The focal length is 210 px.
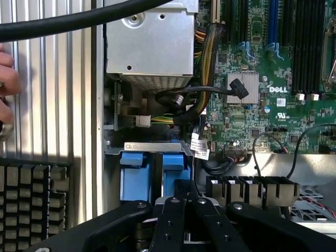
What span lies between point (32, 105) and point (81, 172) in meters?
0.128

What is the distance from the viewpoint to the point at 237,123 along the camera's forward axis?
301 millimetres

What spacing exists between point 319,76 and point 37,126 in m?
0.425

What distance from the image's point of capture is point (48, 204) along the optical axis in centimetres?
28.9

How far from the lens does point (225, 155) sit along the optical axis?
30.1 centimetres

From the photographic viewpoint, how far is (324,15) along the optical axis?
288mm

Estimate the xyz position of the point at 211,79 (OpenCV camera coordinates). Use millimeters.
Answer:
(45, -51, 216)

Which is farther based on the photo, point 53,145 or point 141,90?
point 53,145

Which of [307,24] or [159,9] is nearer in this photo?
[159,9]

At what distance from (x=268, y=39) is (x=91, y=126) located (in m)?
0.287

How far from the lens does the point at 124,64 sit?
146 millimetres

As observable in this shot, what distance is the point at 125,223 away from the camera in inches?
3.69

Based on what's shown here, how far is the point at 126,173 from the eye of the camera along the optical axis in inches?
6.38

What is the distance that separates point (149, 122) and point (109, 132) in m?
0.059

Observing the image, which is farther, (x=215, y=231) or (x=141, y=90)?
(x=141, y=90)

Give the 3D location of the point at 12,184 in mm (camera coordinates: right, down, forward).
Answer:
(-217, 79, 285)

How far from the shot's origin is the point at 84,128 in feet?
1.037
